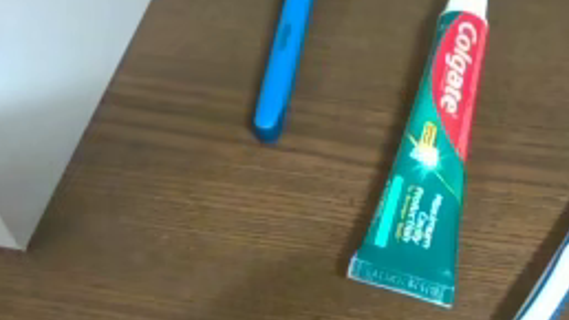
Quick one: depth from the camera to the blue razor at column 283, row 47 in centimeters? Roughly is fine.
29cm
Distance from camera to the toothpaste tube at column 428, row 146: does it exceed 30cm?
no
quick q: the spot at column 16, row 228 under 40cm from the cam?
yes
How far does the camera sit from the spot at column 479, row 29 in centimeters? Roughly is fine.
28cm
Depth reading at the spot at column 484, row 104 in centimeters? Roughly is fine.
28cm
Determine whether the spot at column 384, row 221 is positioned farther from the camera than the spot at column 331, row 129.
no
